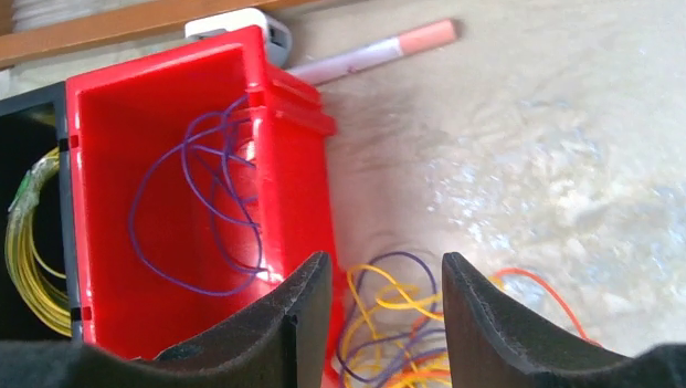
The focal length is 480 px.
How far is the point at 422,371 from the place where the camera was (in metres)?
0.257

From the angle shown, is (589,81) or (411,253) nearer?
(589,81)

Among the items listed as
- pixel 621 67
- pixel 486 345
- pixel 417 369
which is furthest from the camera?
pixel 417 369

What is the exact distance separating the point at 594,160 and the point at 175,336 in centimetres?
25.8

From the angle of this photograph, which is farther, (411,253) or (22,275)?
(22,275)

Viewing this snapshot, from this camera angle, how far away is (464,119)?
25.8 centimetres

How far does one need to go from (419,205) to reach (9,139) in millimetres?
265

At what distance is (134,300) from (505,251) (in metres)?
0.204

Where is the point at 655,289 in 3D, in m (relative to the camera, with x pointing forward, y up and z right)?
(0.214, -0.045, 0.150)

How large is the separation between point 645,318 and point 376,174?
158 mm

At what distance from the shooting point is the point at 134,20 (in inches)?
13.04

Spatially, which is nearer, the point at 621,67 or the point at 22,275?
the point at 621,67

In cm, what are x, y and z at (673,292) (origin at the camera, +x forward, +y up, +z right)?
(21.0, -4.7, 15.7)

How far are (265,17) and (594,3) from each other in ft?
0.584

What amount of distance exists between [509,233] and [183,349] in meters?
0.201

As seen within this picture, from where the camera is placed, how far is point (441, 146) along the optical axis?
10.34 inches

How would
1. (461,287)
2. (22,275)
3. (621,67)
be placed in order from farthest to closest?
(22,275) → (621,67) → (461,287)

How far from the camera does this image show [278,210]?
0.215 meters

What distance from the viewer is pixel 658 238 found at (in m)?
0.215

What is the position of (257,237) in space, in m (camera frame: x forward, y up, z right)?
(0.300, -0.027, -0.051)

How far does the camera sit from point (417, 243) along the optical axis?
10.44 inches

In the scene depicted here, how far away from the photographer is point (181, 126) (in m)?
0.304

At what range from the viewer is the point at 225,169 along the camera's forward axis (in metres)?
0.298
